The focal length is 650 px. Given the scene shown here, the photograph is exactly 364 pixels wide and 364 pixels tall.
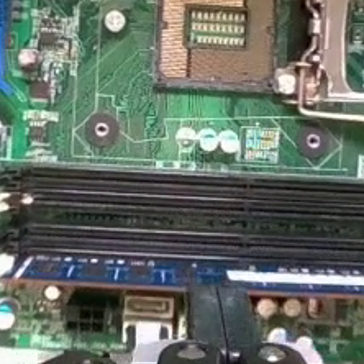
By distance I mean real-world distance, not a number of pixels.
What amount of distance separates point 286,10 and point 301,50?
15 millimetres

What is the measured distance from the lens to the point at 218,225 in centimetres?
22.9

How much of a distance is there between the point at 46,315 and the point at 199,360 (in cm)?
12.5

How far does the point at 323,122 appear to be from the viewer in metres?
0.229

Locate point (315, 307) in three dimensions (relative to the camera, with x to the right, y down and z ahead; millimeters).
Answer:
(47, 43, 231)

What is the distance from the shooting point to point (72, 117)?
0.741 feet

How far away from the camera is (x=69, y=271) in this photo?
0.702 ft

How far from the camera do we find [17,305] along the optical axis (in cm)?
23.3

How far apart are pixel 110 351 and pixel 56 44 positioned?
111 mm

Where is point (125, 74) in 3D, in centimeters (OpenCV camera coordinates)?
(-2.0, -3.8, 22.5)

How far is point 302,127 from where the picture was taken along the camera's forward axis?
229 mm

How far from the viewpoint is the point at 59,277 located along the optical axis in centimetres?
20.9

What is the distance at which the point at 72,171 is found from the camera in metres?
0.222

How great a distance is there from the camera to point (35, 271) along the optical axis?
0.212 m

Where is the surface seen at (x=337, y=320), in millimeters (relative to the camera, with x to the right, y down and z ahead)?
(56, 50, 239)
